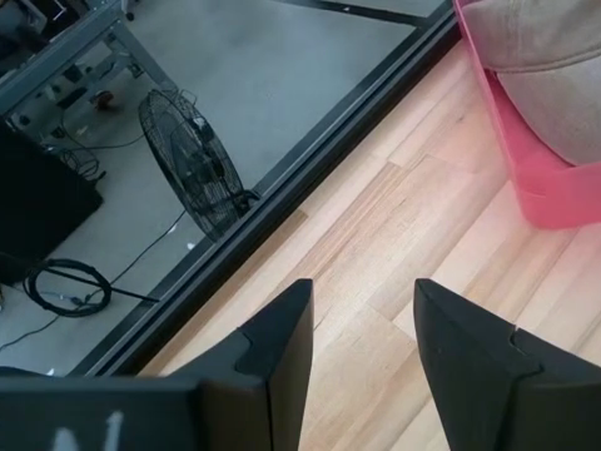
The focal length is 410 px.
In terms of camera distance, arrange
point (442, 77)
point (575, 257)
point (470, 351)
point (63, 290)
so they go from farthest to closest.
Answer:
point (63, 290)
point (442, 77)
point (575, 257)
point (470, 351)

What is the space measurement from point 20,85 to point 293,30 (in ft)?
4.740

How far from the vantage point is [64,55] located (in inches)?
87.45

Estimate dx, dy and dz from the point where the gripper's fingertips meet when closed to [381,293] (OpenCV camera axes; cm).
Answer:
(3.8, 2.7, 16.6)

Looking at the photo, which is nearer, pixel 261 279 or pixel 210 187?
pixel 261 279

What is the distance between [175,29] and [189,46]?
398mm

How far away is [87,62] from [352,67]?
1703 mm

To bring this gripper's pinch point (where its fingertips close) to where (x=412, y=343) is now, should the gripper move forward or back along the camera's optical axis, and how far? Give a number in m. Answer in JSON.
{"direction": "forward", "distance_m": 0.138}

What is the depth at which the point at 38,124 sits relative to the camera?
7.838 feet

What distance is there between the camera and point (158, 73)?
244.9 cm

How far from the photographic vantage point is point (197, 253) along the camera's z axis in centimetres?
159.3

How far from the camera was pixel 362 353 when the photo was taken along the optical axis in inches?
10.08

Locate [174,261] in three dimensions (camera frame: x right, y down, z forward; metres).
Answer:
(-0.490, 0.140, 1.628)

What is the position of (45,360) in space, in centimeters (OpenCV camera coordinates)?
(-98.7, 52.4, 163.1)

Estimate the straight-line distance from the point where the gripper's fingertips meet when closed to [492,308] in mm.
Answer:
164

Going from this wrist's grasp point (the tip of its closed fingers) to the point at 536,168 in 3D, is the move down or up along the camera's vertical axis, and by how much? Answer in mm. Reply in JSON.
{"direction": "up", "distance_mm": 60}

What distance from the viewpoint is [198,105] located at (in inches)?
89.93

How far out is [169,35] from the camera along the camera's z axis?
3045 millimetres

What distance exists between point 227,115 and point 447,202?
1952mm

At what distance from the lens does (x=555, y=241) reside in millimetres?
241

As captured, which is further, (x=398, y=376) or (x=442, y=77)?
(x=442, y=77)

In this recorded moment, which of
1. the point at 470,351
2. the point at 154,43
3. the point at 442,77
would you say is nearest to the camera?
the point at 470,351

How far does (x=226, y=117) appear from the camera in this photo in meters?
2.103

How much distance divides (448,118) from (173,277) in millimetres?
1411

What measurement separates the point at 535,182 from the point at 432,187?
0.315 feet

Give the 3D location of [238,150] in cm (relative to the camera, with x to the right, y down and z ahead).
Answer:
(-28.1, -34.2, 189.2)

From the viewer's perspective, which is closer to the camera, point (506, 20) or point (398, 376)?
point (398, 376)
